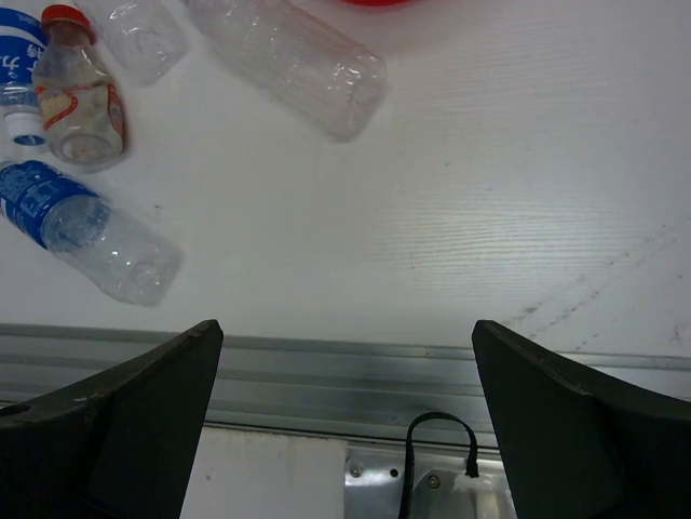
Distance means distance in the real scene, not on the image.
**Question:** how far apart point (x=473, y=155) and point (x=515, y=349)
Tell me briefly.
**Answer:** From point (x=473, y=155) to point (x=515, y=349) it is 25.8 cm.

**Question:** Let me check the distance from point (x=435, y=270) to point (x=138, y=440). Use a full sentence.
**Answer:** The segment joining point (x=435, y=270) and point (x=138, y=440) has a length of 27.5 cm.

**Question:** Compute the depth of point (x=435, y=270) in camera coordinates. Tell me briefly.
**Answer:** Point (x=435, y=270) lies at roughly 34.0 cm from the camera.

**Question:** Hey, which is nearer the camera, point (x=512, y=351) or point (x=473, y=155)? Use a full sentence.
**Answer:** Comparing how far point (x=512, y=351) and point (x=473, y=155) are from the camera, the nearer is point (x=512, y=351).

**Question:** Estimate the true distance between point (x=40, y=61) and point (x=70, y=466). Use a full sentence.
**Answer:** The actual distance between point (x=40, y=61) and point (x=70, y=466) is close to 46.1 cm.

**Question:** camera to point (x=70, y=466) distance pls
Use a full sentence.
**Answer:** Seen from the camera, point (x=70, y=466) lies at a depth of 7.0 cm.

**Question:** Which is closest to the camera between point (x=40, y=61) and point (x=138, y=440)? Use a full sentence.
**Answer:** In the comparison between point (x=40, y=61) and point (x=138, y=440), the closer to the camera is point (x=138, y=440).

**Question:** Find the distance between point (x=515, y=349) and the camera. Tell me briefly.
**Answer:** By my estimate, point (x=515, y=349) is 11.1 cm from the camera.

